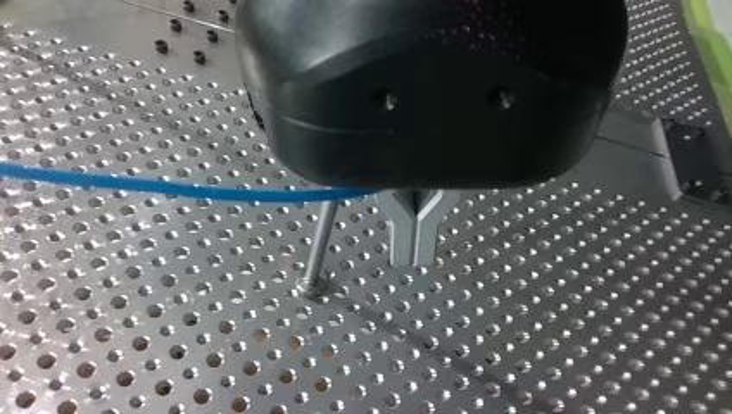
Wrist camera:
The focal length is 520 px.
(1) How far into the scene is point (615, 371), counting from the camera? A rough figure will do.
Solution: Point (615, 371) sits 13 in from the camera.
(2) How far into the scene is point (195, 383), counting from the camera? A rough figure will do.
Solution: Point (195, 383) sits 11 in from the camera.
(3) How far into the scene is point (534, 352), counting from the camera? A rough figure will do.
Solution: Point (534, 352) sits 13 in from the camera.
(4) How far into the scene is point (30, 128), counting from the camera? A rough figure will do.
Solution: Point (30, 128) sits 14 in from the camera.
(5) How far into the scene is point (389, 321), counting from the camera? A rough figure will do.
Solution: Point (389, 321) sits 13 in from the camera.
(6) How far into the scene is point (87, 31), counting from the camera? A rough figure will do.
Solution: Point (87, 31) sits 16 in from the camera.
